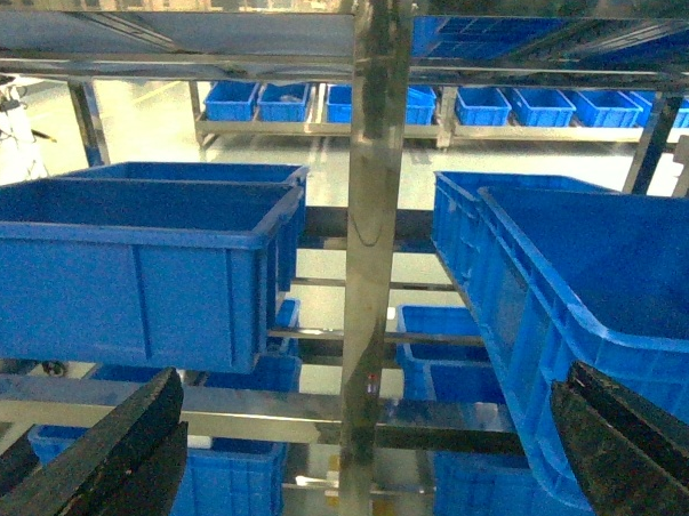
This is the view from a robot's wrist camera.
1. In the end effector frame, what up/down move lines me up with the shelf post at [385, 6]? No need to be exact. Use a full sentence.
In the eye-in-hand camera, the up/down gap between the gripper's aim and the shelf post at [385, 6] is 0.07 metres up.
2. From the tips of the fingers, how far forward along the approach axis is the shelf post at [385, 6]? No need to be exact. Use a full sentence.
To be level with the shelf post at [385, 6], the gripper must still advance 0.26 metres.
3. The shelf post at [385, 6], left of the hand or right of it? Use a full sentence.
To line up with the shelf post at [385, 6], the gripper must shift right.
